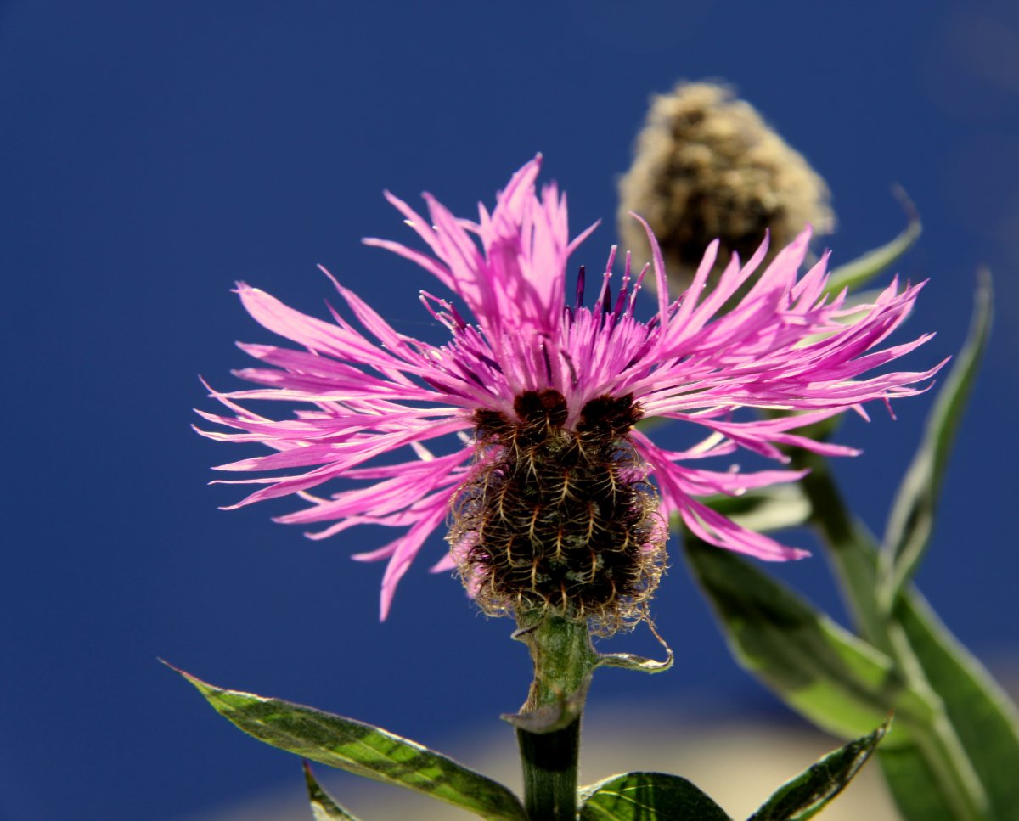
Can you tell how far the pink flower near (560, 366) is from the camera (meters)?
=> 0.108
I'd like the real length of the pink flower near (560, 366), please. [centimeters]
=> 4.8
